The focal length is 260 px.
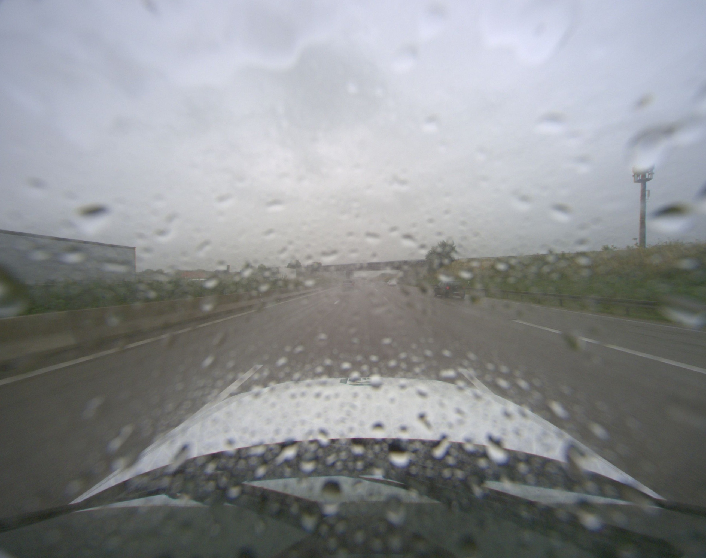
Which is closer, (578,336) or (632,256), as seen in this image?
(578,336)

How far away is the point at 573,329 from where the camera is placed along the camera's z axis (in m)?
7.81

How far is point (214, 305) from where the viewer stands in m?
12.3

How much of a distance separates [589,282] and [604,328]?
45.2 feet

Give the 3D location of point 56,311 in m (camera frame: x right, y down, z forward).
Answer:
(-7.07, 0.79, 6.20)

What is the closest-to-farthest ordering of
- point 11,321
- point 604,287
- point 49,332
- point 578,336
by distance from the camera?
point 11,321, point 49,332, point 578,336, point 604,287

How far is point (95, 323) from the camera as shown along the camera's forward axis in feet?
21.9

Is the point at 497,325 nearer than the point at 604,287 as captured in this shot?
Yes

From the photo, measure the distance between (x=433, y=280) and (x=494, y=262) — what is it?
24006 mm

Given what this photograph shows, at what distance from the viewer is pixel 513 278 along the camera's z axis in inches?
1122

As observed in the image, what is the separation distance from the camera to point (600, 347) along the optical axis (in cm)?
575

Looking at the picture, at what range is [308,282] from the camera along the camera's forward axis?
3392 cm

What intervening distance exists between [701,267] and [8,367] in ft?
81.2

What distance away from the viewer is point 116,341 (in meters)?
7.06

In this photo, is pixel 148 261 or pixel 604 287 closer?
pixel 604 287

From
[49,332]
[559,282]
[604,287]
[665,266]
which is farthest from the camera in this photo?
[559,282]

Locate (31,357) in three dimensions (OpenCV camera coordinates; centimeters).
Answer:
(-654, 159, 529)

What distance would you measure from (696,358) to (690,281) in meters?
12.7

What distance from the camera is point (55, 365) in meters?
5.70

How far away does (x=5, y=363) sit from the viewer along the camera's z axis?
4901mm

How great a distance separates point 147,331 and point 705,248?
25.5 m

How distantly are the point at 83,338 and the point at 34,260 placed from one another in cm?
1479

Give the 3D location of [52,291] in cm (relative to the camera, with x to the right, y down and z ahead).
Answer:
(-739, 34, 641)
